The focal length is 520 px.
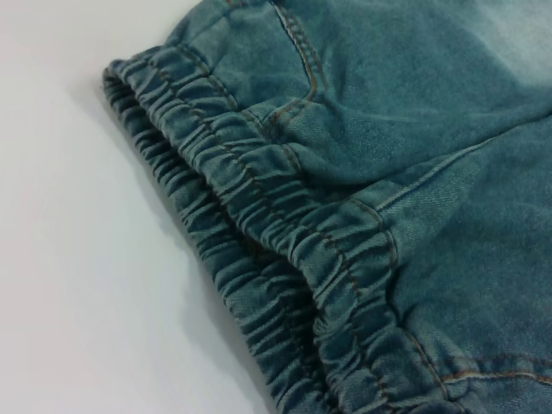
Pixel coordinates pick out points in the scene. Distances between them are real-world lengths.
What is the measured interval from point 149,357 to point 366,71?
19.7 cm

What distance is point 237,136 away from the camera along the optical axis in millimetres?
246

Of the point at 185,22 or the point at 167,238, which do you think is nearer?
the point at 167,238

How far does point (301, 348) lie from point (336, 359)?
0.59 inches

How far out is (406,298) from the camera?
0.238m

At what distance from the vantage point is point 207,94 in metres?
0.255

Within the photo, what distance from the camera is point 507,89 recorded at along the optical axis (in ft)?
1.107

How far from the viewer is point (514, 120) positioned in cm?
30.5

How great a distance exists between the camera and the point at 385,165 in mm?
266

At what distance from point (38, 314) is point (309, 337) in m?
0.106

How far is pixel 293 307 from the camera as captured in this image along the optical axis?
223 mm

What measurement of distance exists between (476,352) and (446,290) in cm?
3.0

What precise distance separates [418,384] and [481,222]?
0.096m

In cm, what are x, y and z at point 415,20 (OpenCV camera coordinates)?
(9.4, -12.3, 34.3)

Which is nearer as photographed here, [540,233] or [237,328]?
[237,328]

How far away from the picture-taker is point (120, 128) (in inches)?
9.78

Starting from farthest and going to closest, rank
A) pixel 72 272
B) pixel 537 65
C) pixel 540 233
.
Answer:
pixel 537 65
pixel 540 233
pixel 72 272

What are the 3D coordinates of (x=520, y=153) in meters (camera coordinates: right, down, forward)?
(0.137, -0.031, 0.290)

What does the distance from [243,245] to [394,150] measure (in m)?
0.097

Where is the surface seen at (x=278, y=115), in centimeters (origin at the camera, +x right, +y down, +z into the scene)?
(0.4, -4.7, 26.1)

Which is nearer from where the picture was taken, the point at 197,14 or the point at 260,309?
the point at 260,309

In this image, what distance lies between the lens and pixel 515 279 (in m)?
0.258

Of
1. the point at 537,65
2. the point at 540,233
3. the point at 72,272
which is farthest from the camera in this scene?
the point at 537,65
